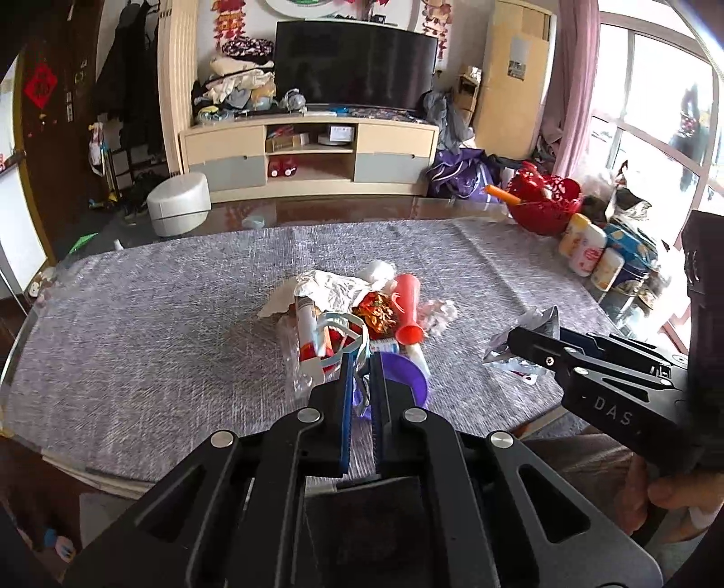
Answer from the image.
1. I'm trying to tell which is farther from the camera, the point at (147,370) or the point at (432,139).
The point at (432,139)
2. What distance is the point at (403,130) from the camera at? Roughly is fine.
1.4 m
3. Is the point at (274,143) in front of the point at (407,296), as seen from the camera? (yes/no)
No
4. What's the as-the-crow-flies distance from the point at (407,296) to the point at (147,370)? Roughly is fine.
0.3 m
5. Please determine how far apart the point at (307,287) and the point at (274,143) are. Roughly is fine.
1.4 m
